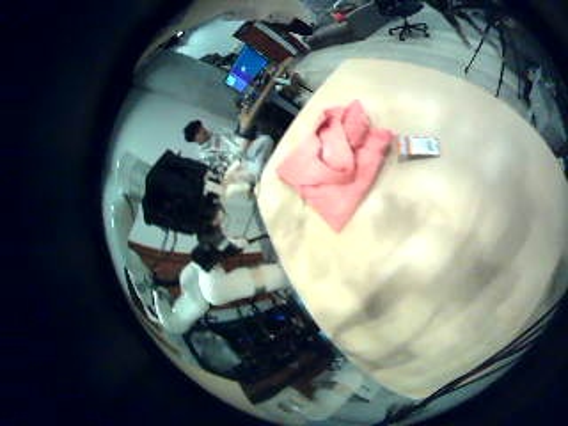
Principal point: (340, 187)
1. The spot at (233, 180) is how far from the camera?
Roughly 209 millimetres
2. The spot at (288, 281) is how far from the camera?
Roughly 390 millimetres
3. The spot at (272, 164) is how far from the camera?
Roughly 559 millimetres
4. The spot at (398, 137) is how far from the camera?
Roughly 272 millimetres
